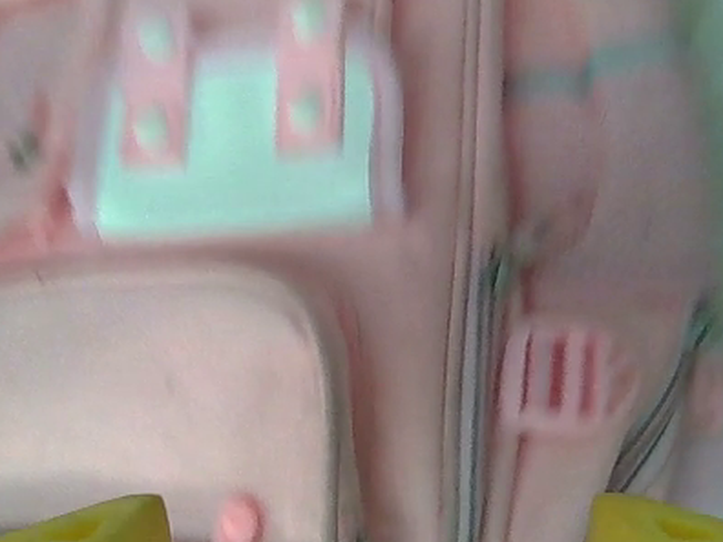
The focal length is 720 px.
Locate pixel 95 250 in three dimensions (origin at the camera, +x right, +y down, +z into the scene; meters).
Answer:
(-0.093, -0.007, 0.254)

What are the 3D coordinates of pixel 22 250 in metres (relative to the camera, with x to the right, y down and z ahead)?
(-0.125, -0.007, 0.267)

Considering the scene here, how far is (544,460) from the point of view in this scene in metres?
0.22

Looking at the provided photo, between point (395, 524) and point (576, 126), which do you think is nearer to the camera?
point (395, 524)

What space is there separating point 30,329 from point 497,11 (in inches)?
7.95

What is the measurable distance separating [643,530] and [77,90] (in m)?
0.27

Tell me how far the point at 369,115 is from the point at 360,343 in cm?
7.3

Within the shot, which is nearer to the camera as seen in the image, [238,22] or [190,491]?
[190,491]

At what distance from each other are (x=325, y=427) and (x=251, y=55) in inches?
5.08

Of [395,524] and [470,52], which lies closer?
[395,524]

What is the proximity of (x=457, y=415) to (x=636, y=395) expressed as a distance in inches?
2.18

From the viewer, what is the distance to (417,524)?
21.0 centimetres

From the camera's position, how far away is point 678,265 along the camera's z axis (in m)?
0.23

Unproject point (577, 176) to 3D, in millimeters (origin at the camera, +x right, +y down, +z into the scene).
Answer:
(75, -33, 247)

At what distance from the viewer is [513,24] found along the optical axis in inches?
10.71

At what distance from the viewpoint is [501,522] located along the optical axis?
21.3cm

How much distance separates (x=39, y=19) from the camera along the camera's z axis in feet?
1.08

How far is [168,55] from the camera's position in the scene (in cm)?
25.4

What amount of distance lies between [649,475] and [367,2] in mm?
182

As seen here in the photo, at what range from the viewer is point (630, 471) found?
22.3 centimetres

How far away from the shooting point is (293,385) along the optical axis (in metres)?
0.21
